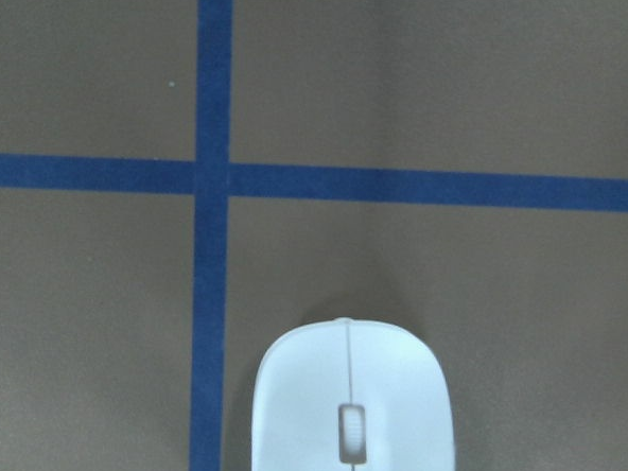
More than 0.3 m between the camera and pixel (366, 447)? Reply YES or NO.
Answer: NO
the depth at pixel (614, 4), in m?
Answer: 0.145 m
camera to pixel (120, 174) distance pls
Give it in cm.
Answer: 14.8 cm
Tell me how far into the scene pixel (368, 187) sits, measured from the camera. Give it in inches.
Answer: 5.9 in
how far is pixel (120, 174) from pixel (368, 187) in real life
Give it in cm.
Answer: 7.5 cm
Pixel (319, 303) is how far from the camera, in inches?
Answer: 6.0 in
